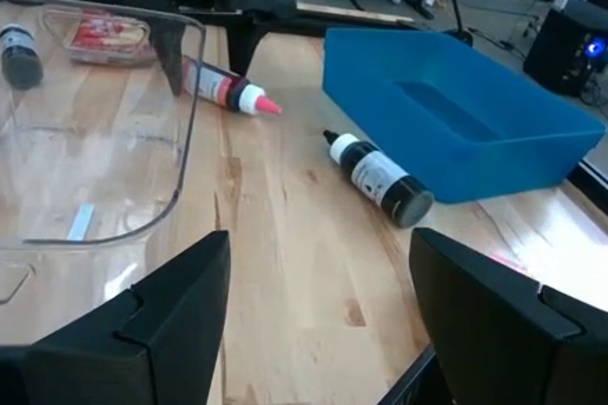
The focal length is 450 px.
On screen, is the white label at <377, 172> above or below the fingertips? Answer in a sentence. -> In the picture, the white label at <377, 172> is above the fingertips.
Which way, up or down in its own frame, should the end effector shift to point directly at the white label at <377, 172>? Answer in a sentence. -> To aim directly at the white label at <377, 172>, the end effector must shift, in its own frame, down.
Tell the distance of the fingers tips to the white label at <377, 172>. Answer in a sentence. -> The gap between the jaw tips and the white label at <377, 172> is about 255 millimeters.
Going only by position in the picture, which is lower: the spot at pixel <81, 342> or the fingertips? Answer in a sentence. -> In the picture, the spot at pixel <81, 342> appears lower than the fingertips.
